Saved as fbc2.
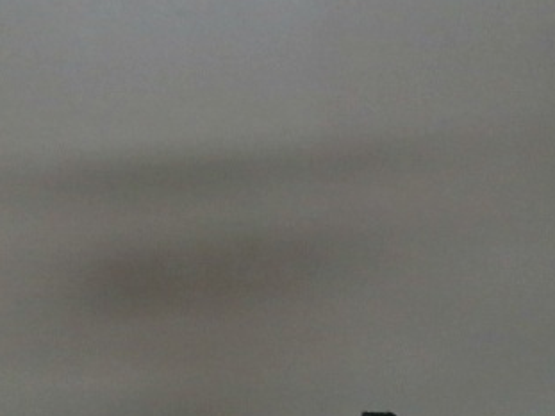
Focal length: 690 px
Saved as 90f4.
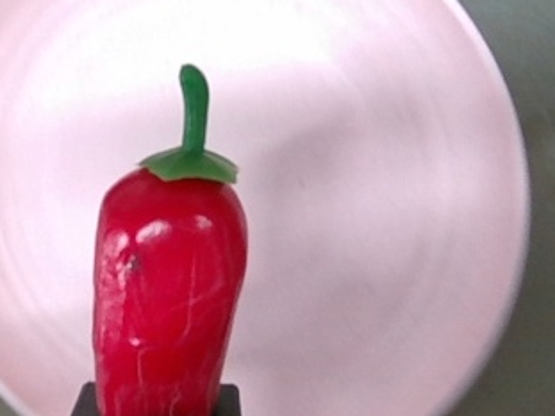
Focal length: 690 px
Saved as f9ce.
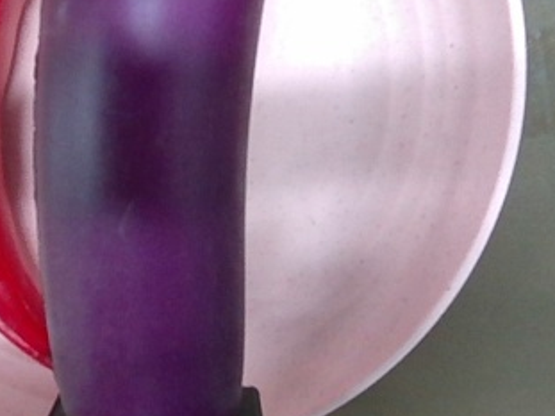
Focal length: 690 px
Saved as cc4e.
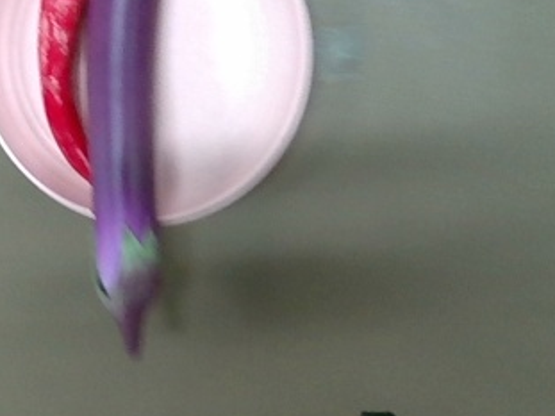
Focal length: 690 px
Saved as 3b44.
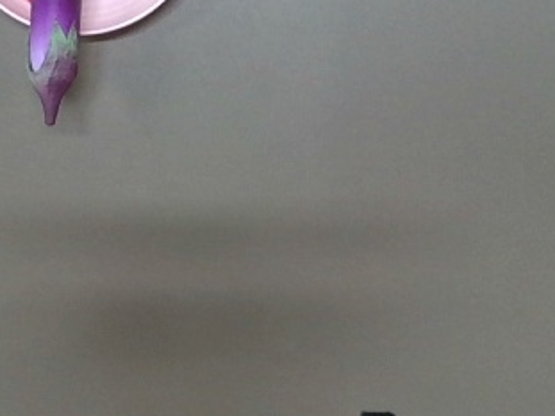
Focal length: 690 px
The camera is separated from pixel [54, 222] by 55.7 centimetres.
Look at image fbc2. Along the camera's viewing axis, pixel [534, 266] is 61.0 centimetres out.
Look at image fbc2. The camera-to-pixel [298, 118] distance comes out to 55.2 centimetres.
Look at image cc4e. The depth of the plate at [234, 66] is 40.3 centimetres.
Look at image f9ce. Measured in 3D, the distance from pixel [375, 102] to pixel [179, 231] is 10.1 centimetres.
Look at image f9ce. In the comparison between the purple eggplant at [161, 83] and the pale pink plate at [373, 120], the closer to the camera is the purple eggplant.
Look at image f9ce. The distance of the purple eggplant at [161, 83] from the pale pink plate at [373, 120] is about 10.7 centimetres.
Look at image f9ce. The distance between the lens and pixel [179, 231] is 9.8 centimetres.
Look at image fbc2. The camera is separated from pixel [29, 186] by 54.4 centimetres.
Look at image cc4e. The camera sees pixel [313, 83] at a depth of 40.6 centimetres.
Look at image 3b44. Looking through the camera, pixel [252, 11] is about 53.8 centimetres away.
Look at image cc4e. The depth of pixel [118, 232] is 36.6 centimetres.
